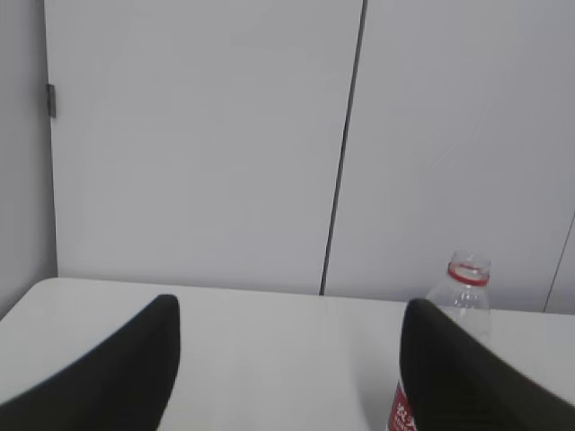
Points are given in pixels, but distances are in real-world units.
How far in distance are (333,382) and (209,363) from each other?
0.136 meters

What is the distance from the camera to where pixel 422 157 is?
61.6 centimetres

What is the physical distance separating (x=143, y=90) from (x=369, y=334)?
1.400 ft

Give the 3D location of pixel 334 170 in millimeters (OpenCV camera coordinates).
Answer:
(65, -43, 613)

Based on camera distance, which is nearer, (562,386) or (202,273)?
(562,386)

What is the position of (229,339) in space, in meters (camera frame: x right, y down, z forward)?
(-0.069, 0.165, 0.525)

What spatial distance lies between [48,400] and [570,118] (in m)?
0.700

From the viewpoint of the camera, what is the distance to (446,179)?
0.630 m

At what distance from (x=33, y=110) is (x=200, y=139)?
7.96 inches

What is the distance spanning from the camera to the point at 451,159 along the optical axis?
0.620m

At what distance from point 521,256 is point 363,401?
380 mm

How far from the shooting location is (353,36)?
553 mm

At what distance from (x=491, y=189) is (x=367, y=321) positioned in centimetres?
26.2

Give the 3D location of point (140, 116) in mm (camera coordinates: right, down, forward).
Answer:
(-191, -110, 576)

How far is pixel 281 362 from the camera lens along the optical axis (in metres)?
0.499

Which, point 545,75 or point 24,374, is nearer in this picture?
point 24,374

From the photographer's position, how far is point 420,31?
55.5cm

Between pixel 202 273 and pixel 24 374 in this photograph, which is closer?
pixel 24 374

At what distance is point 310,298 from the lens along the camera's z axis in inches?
25.04

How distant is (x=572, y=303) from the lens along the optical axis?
2.354 feet

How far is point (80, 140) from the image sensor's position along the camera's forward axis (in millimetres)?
583
